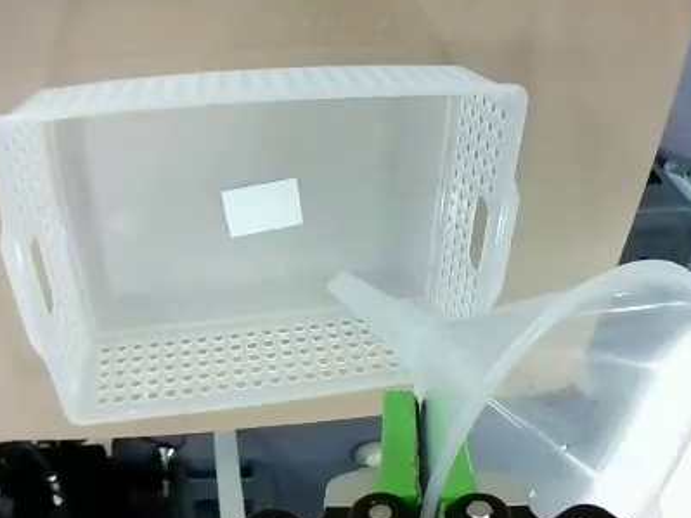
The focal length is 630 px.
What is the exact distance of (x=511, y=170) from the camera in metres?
0.352

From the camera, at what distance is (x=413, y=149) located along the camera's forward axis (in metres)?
0.413

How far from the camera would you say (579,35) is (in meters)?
0.387

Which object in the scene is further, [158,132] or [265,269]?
[265,269]

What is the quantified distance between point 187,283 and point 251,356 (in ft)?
0.225

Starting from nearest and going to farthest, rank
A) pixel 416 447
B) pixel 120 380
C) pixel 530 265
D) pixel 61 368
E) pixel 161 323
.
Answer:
pixel 416 447
pixel 61 368
pixel 120 380
pixel 161 323
pixel 530 265

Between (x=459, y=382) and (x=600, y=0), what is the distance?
353 millimetres

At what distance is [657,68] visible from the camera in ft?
1.353

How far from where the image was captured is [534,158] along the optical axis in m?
0.437

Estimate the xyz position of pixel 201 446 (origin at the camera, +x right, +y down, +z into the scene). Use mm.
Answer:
(-457, 580, 1866)

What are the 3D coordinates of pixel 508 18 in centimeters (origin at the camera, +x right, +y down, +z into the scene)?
(10.2, -15.6, 37.2)

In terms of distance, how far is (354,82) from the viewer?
12.60 inches

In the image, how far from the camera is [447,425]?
0.120m

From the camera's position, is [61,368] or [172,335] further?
[172,335]

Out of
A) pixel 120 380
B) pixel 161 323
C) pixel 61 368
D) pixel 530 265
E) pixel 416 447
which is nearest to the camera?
pixel 416 447

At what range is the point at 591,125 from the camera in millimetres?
429

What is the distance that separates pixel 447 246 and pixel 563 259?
0.386 ft

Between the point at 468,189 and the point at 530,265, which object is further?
the point at 530,265

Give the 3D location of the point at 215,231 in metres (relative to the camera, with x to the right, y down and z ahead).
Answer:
(-0.088, -0.019, 0.415)

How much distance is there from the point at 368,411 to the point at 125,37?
0.375 m

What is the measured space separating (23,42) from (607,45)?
0.380 metres

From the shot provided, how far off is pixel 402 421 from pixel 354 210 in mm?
305

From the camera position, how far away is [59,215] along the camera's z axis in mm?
380
